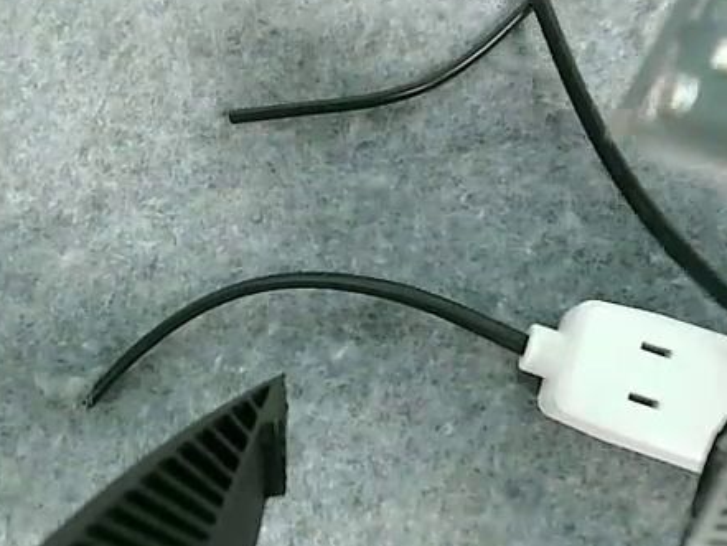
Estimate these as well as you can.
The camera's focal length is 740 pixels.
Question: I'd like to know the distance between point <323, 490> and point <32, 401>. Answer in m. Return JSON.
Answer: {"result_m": 0.083}

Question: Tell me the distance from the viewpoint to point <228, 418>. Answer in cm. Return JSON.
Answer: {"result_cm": 10.8}

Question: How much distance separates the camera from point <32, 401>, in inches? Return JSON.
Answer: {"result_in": 7.7}

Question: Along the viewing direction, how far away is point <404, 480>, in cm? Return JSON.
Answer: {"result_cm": 18.6}

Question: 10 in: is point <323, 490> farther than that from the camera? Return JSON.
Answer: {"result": false}

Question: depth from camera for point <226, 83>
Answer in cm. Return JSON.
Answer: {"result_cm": 20.7}

